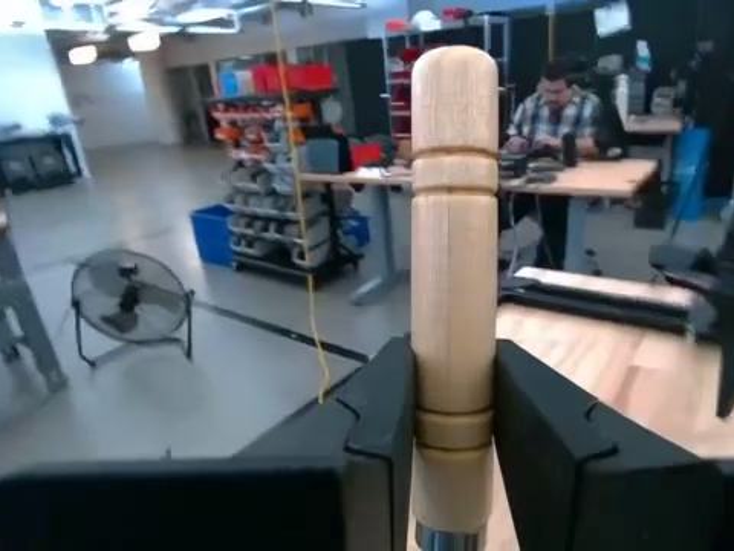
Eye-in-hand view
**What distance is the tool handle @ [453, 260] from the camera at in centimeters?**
9.3 cm.

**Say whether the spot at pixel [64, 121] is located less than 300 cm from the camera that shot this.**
No.

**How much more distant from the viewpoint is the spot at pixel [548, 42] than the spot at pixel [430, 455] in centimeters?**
464.5 cm.

